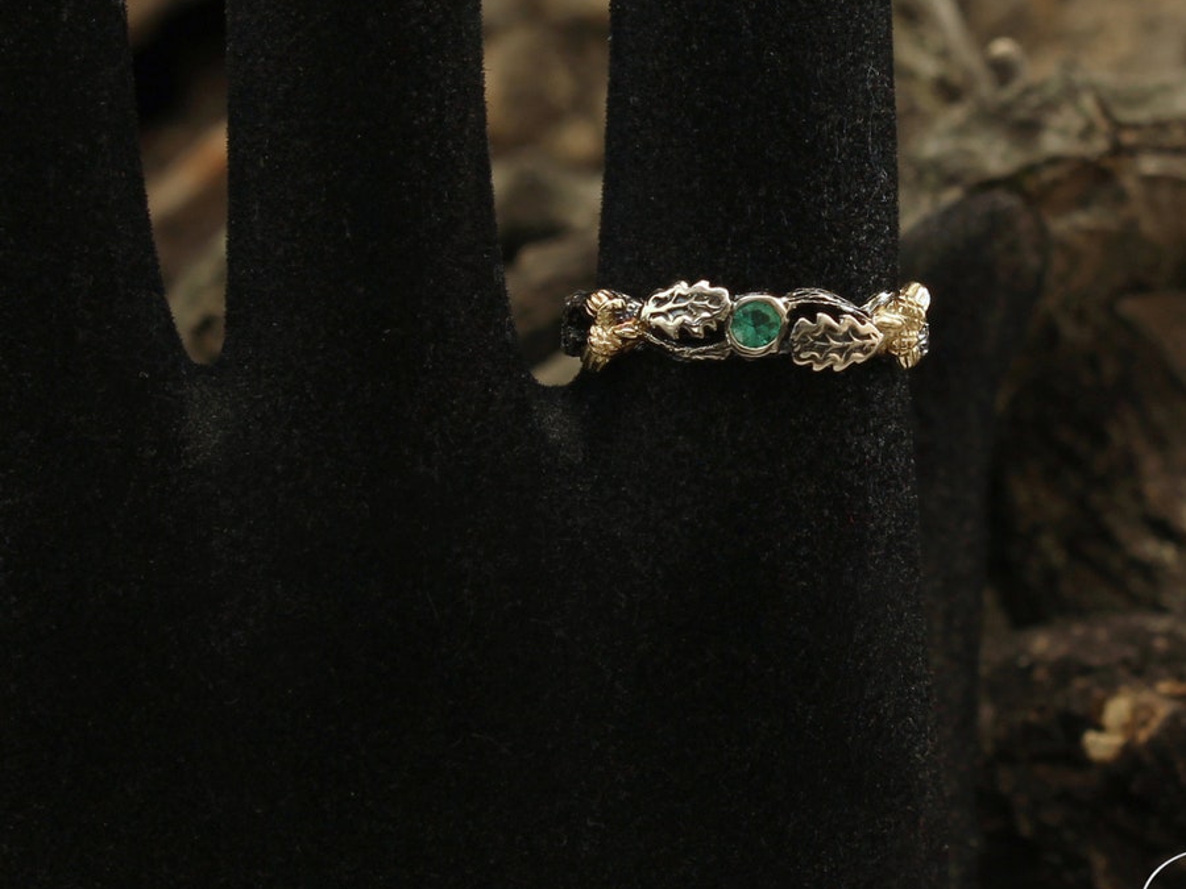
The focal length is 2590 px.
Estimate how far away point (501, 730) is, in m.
0.153
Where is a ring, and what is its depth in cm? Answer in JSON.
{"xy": [747, 325], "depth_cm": 15.0}
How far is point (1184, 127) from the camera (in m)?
0.212
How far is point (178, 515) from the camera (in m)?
0.151
